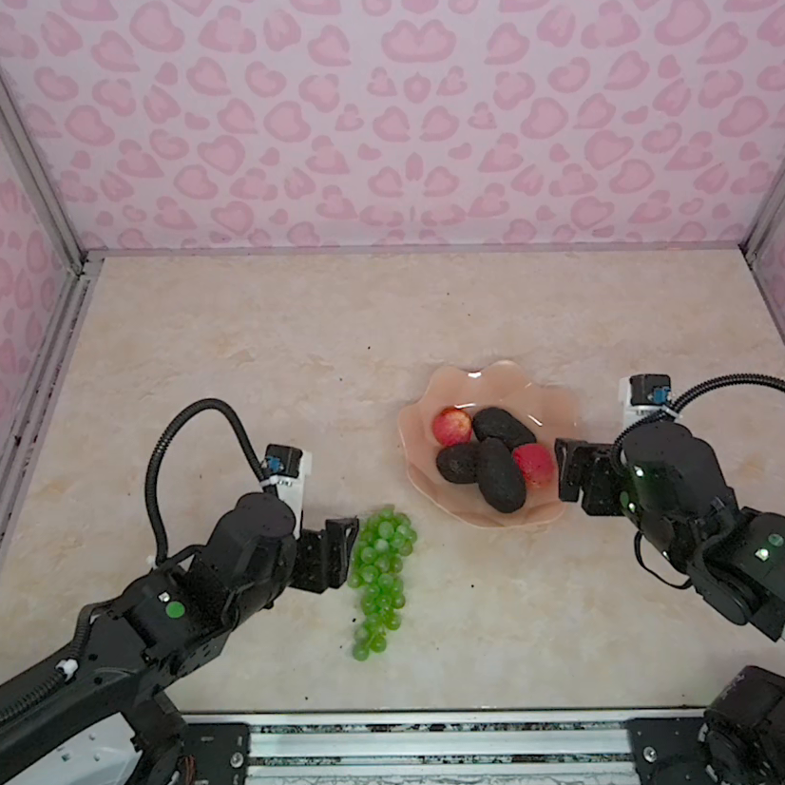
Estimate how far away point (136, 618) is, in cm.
57.4
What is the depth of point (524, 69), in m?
1.019
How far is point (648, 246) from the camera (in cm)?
125.3
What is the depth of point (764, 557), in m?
0.544
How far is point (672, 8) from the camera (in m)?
0.951
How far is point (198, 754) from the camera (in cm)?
75.0
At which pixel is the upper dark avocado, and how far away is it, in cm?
(457, 463), 91.6 cm
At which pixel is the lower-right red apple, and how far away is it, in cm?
(537, 467), 90.0 cm
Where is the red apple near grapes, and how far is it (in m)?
(451, 425), 0.946 m
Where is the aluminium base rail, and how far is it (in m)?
(595, 761), 0.758 m
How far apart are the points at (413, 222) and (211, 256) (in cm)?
35.9
